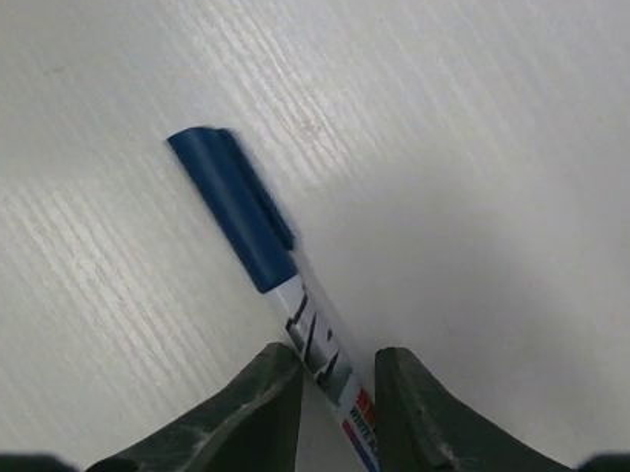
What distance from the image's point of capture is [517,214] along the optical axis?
0.144 m

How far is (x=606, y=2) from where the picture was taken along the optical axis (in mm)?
142

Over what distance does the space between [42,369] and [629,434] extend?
0.149 m

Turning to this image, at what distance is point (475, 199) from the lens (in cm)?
14.5

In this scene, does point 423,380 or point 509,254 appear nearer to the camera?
point 423,380

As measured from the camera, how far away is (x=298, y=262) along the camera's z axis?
0.147m

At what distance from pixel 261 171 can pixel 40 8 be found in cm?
6.4

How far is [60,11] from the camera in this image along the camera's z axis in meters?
0.149

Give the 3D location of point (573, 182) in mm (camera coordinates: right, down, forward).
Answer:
(62, -13, 143)

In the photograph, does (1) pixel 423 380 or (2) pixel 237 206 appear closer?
(1) pixel 423 380

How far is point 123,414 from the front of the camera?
151 mm

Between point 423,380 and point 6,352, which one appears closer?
point 423,380

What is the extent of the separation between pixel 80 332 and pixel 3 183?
4.0 cm

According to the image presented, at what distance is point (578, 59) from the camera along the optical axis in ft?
0.467

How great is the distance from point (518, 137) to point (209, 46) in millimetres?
76

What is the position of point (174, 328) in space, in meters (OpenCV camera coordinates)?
(-0.035, 0.023, 0.150)

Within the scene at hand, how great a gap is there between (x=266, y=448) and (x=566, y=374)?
0.285 feet

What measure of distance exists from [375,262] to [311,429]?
0.045 m

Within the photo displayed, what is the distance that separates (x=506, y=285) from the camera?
0.145 metres

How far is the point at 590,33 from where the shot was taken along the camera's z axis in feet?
0.466

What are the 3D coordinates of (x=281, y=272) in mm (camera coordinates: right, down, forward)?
(-7, 9, 141)
